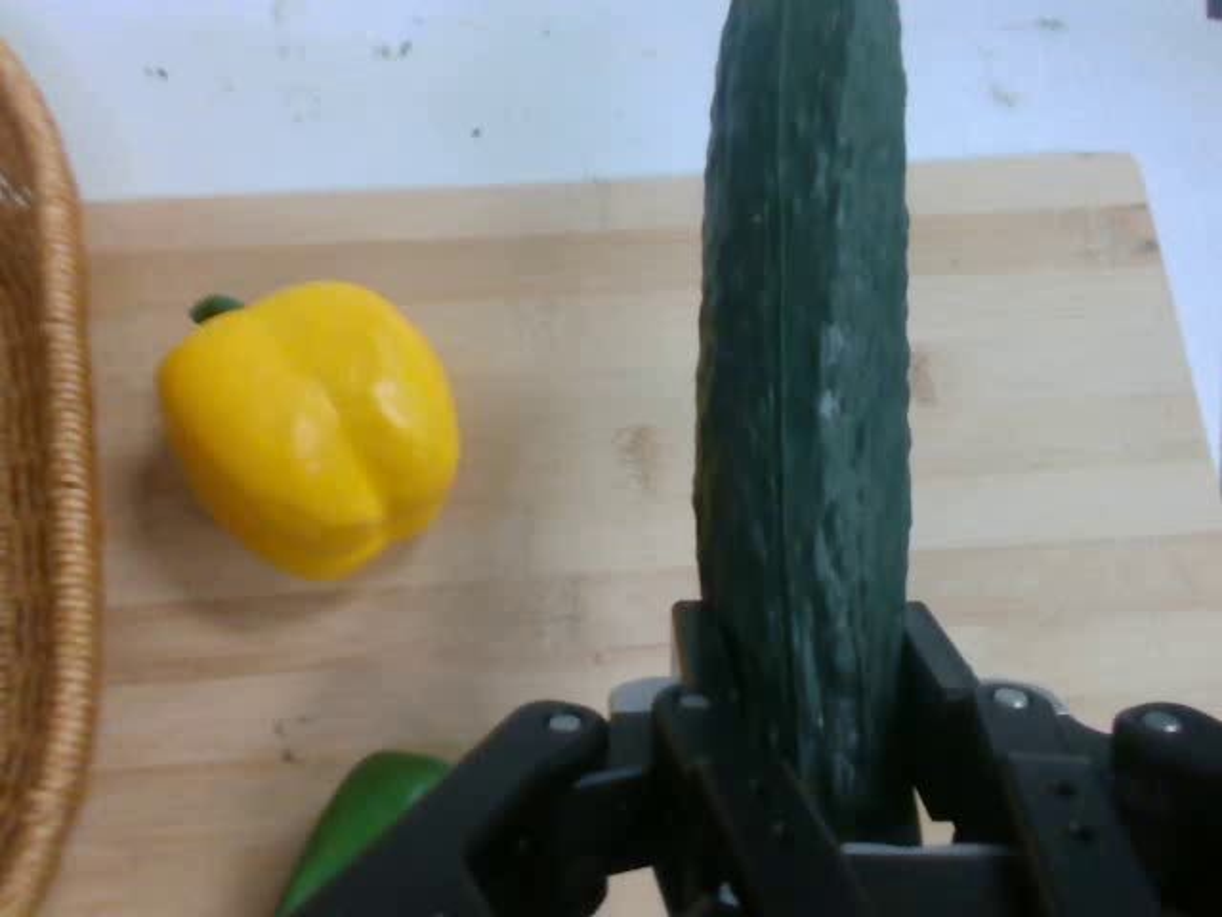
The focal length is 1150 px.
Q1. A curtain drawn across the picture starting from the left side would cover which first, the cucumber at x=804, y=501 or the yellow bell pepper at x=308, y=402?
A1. the yellow bell pepper

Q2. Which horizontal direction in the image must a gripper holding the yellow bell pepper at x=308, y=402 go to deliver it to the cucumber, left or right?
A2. right

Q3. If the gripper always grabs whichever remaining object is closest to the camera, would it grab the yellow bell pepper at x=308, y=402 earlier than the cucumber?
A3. no

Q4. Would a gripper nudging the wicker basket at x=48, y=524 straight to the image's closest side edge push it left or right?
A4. left

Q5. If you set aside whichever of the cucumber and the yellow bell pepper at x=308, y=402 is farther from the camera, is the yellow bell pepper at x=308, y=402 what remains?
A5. no

